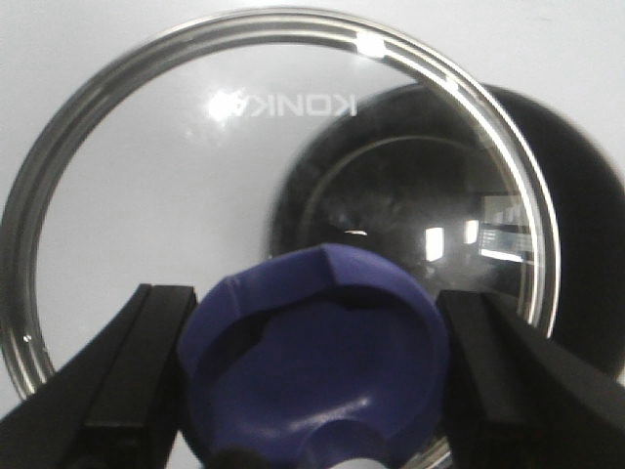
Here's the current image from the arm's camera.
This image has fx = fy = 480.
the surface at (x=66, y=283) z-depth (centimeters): 32.1
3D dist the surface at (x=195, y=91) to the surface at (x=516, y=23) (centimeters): 20.9
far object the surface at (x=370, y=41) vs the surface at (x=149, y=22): surface at (x=149, y=22)
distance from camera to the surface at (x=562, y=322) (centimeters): 25.0
